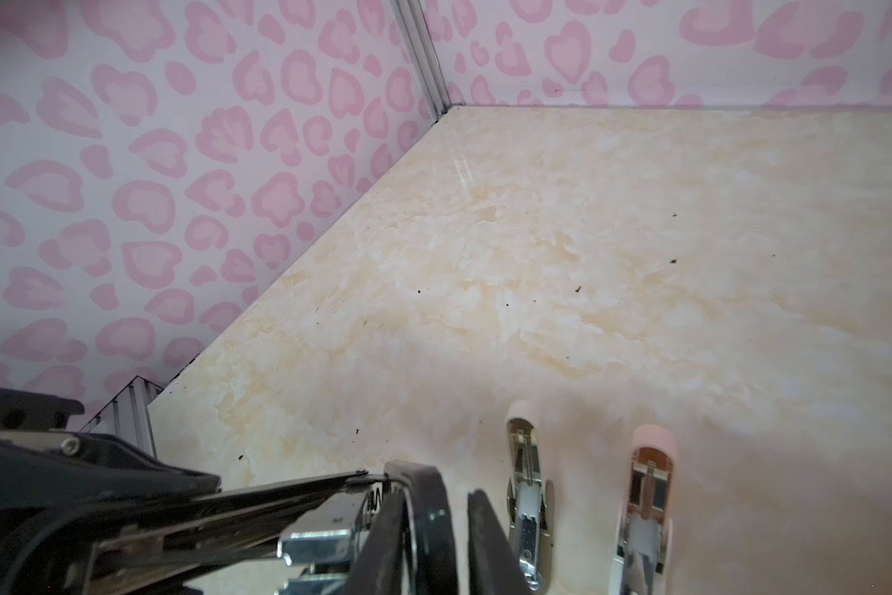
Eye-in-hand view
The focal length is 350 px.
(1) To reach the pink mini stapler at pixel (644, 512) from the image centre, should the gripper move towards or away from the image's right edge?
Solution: Towards.
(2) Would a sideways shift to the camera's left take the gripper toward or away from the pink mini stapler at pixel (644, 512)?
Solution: Away from.
